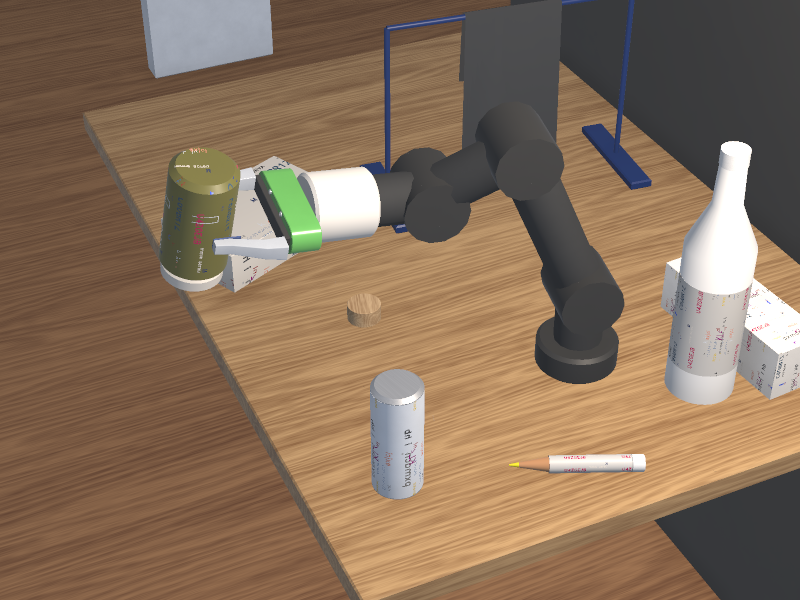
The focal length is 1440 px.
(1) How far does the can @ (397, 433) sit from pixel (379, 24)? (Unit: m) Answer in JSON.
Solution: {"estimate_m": 2.50}
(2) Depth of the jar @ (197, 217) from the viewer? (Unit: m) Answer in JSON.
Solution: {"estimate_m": 1.36}
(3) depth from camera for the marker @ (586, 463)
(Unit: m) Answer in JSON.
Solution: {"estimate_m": 1.47}
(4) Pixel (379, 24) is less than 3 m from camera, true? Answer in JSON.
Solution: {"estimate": false}
